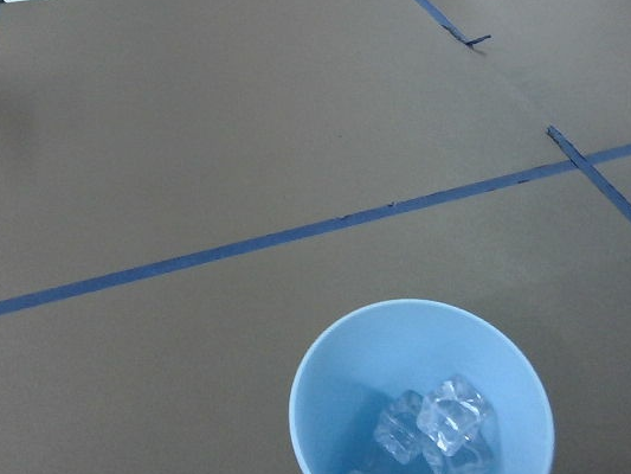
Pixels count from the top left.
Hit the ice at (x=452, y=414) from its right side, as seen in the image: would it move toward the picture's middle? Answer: Yes
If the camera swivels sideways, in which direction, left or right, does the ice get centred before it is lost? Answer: Right
